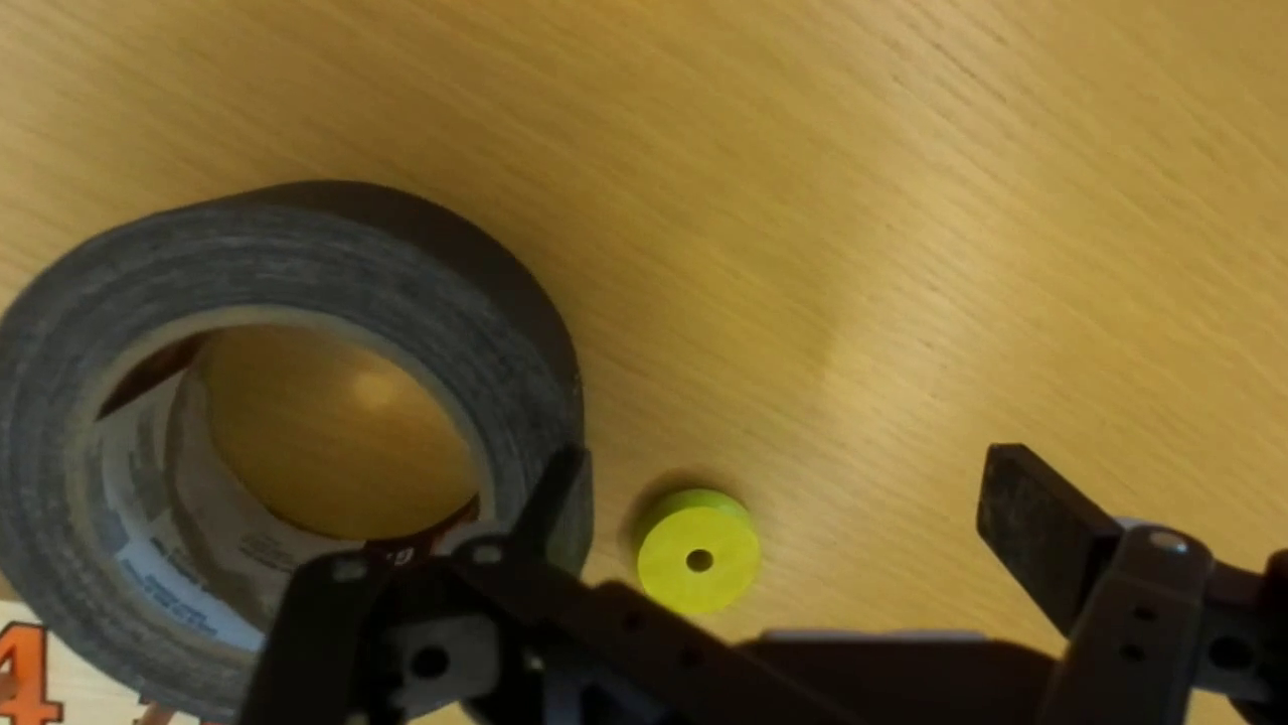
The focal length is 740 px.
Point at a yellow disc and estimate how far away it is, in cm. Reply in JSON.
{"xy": [699, 545], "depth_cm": 20.6}
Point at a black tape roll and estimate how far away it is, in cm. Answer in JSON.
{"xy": [342, 258], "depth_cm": 13.4}
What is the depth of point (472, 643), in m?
0.113
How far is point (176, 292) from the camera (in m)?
0.134
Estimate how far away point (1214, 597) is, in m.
0.110
